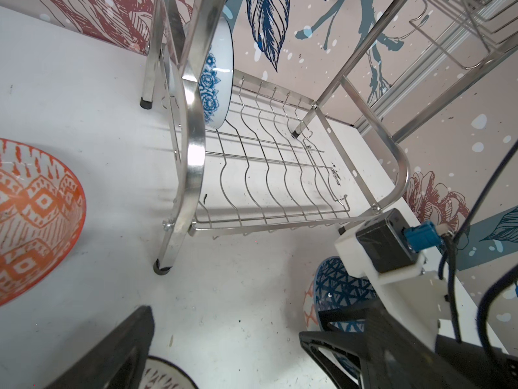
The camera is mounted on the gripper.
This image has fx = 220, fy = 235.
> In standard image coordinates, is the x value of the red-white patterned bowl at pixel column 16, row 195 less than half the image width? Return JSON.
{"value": "yes"}
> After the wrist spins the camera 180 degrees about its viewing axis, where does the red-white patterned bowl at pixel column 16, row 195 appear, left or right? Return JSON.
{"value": "right"}
